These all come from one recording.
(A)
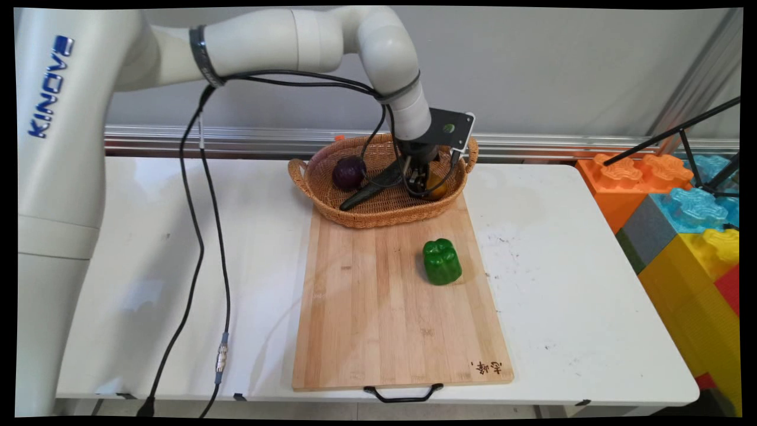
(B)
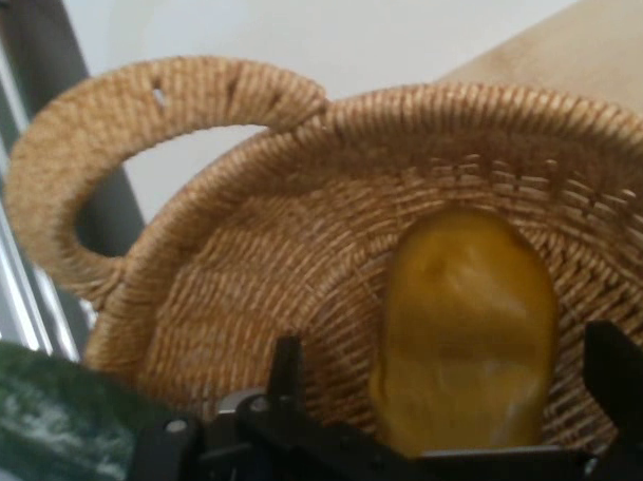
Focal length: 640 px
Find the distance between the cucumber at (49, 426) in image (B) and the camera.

Roughly 18.9 cm.

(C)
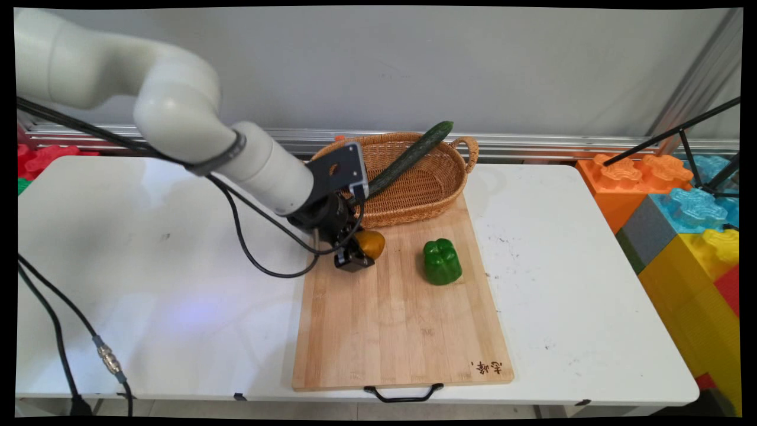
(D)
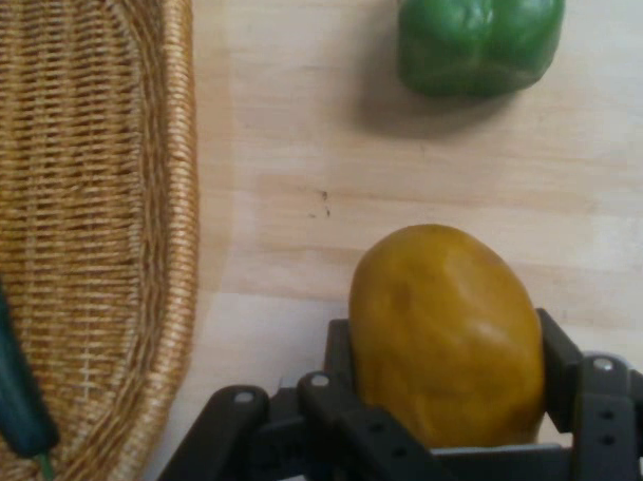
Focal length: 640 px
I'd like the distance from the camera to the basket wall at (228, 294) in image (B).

Roughly 25.6 cm.

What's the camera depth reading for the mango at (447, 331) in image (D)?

Roughly 15.2 cm.

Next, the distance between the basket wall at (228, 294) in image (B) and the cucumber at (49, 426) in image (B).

Roughly 8.6 cm.

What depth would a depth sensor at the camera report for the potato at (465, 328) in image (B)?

Roughly 19.6 cm.

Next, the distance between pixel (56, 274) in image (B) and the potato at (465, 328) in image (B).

Roughly 12.6 cm.

